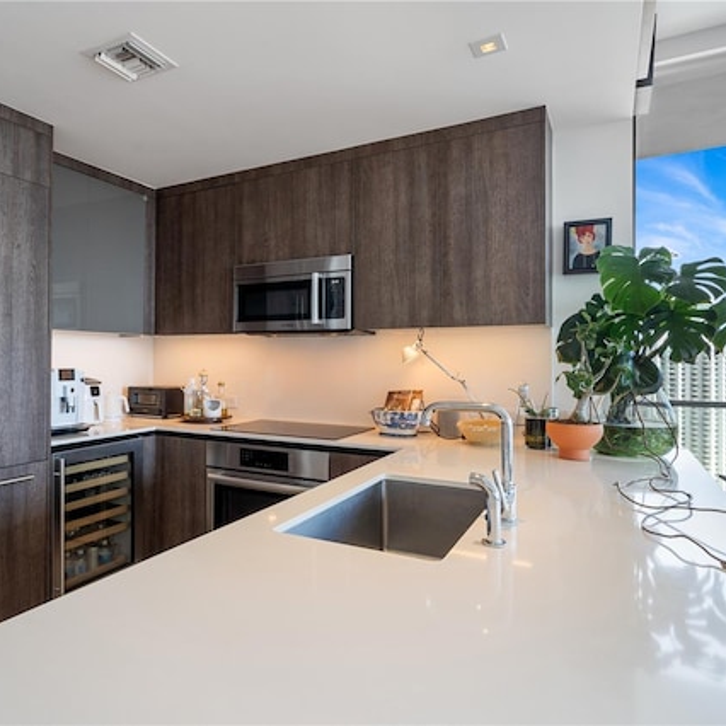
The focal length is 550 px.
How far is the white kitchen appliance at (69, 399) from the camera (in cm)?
283.4
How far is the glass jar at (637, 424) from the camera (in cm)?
209.0
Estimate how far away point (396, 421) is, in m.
2.713
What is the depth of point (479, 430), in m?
2.417
